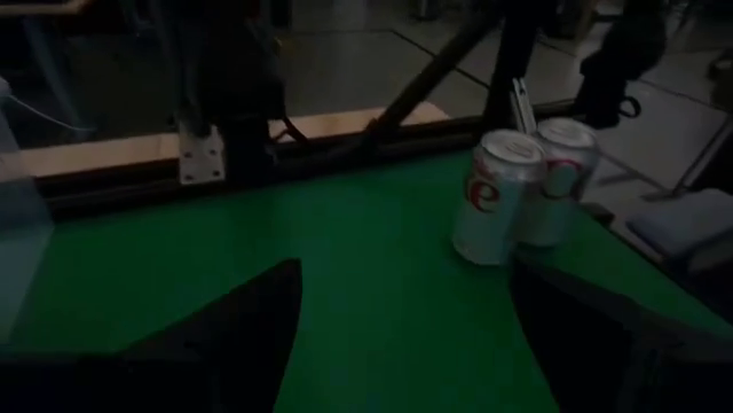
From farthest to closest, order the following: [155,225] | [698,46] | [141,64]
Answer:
1. [698,46]
2. [141,64]
3. [155,225]

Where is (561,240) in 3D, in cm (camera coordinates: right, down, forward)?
(20.6, 3.2, 39.6)

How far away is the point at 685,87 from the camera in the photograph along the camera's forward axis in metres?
3.123

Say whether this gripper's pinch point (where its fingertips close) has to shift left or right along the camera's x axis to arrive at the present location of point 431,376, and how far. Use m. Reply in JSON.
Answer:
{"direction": "right", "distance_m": 0.036}

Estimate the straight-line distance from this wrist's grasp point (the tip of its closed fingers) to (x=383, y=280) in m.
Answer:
0.245

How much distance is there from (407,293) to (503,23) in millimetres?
421

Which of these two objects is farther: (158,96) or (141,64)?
(141,64)

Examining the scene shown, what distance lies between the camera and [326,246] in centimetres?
38.3

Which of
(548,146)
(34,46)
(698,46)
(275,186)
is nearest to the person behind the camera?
(548,146)

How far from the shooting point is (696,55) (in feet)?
12.551

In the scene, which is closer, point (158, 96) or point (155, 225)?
point (155, 225)

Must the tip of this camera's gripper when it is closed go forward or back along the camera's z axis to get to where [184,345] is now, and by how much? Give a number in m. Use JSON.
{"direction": "back", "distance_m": 0.050}

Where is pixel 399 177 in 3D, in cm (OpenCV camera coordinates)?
(3.9, -4.3, 49.0)

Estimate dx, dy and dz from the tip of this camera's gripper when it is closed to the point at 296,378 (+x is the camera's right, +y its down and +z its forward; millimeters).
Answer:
(-64, 104, 163)

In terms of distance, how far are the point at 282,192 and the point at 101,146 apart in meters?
0.288

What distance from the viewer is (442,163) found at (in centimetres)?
52.1

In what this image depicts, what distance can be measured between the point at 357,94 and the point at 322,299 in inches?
100.82

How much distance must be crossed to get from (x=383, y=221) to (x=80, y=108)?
8.742 feet

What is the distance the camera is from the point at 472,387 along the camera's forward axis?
0.273 meters

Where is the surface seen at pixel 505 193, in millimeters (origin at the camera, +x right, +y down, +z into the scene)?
(114, -14, 310)

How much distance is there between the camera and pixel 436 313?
32.4cm

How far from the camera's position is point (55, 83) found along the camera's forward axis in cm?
202.2

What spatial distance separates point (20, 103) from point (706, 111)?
4641mm

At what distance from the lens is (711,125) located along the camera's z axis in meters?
2.698

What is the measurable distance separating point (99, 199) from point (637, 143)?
2925mm

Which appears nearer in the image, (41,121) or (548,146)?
(548,146)

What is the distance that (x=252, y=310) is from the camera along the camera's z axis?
73 millimetres
